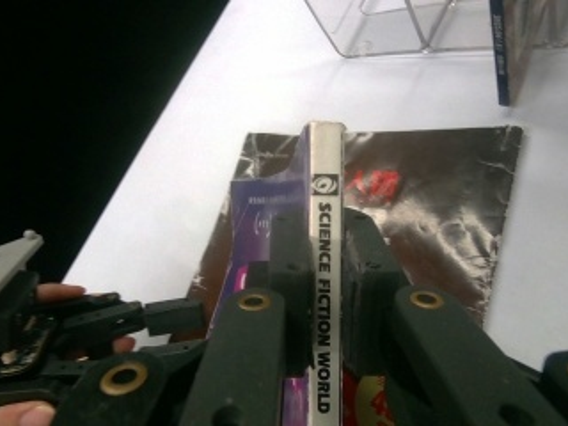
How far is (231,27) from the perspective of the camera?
47.4 cm

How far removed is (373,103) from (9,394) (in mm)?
288

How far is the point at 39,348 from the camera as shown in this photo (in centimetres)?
22.1

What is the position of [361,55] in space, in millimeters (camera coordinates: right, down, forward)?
(64, -130, 319)

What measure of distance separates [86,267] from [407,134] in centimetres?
37.2

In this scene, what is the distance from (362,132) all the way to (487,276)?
0.432 feet

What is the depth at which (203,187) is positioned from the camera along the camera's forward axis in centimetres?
37.0

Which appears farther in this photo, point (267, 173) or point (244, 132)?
point (244, 132)

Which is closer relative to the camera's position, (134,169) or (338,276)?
(338,276)

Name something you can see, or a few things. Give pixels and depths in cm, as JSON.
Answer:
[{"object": "brown magazine", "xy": [441, 187], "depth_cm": 22.7}]

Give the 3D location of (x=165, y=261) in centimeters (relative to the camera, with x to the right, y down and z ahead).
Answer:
(-10.9, 4.5, 35.8)

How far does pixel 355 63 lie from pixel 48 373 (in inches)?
12.00

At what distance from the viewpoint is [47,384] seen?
0.203m

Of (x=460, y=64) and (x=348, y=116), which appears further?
(x=348, y=116)

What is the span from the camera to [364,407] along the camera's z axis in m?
0.192

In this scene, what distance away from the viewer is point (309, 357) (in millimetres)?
84

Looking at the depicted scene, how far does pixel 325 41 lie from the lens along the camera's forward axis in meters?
0.355

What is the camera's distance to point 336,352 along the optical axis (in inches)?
3.43
